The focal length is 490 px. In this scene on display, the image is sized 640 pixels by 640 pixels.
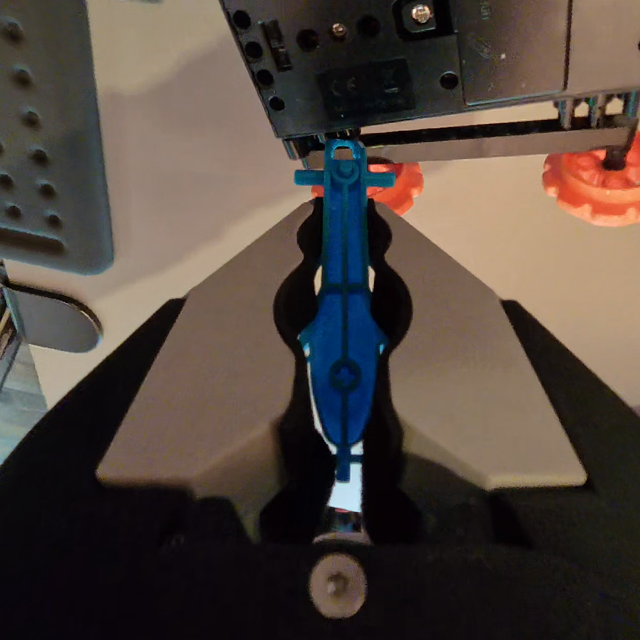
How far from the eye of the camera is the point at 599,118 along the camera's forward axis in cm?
12.1

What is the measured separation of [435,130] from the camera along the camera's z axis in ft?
0.436

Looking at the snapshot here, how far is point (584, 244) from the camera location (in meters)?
0.267

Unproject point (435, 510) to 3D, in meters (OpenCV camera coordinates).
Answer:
(0.017, 0.027, 0.075)

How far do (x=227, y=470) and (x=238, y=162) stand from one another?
22.6cm

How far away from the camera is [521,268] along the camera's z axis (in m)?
0.286

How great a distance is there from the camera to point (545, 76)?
0.359 ft

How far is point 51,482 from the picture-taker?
0.068 meters

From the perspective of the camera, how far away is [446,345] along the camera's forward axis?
84 millimetres

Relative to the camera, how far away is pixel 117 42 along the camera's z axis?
0.226 meters

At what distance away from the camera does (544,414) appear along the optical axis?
0.240ft

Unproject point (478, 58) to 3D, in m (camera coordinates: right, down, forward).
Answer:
(0.039, -0.065, 0.109)

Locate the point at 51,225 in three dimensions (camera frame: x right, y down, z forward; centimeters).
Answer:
(-15.8, -6.0, 29.4)
